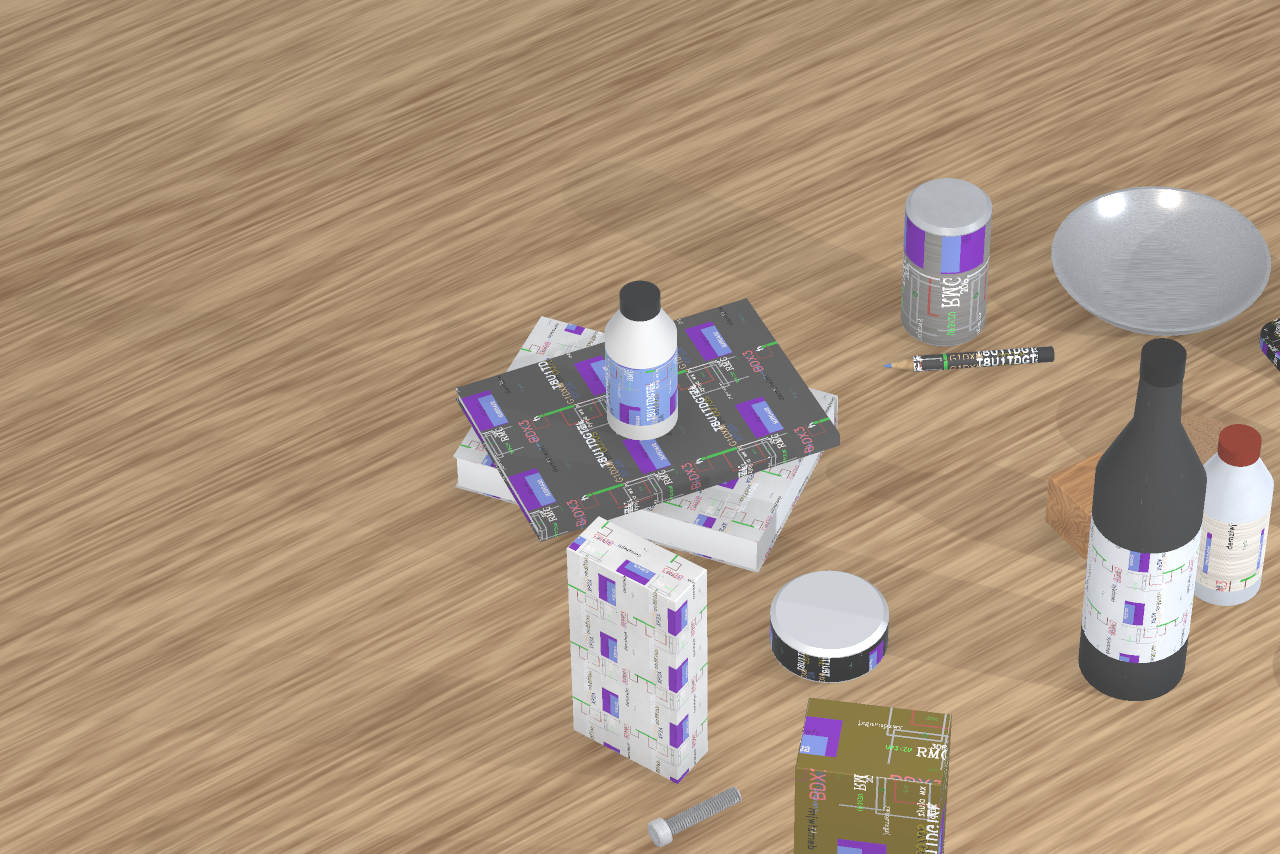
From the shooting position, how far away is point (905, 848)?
8.429 ft

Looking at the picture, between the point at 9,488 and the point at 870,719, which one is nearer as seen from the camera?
the point at 870,719

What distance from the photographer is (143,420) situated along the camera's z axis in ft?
9.911

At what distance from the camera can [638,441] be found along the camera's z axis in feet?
9.621

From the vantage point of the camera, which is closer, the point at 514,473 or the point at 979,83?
the point at 514,473

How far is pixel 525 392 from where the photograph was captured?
117.02 inches

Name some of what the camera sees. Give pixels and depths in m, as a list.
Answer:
- can (945, 261): 3.000 m
- book (620, 475): 2.907 m

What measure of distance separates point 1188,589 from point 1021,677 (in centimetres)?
14.8

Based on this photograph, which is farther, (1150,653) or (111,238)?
(111,238)

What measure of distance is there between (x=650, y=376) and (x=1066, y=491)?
0.315 meters

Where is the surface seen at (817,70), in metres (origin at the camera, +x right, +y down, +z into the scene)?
(0.149, -0.299, 3.313)

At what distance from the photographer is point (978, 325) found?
10.049 ft

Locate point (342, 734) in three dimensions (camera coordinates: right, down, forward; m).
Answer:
(-0.210, 0.217, 2.788)

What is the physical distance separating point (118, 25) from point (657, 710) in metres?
0.966

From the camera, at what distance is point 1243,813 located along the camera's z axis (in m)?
2.723

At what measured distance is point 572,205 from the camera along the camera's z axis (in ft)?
10.478

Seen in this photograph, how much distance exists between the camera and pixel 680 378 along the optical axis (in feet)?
9.779

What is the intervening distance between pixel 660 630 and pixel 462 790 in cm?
20.5
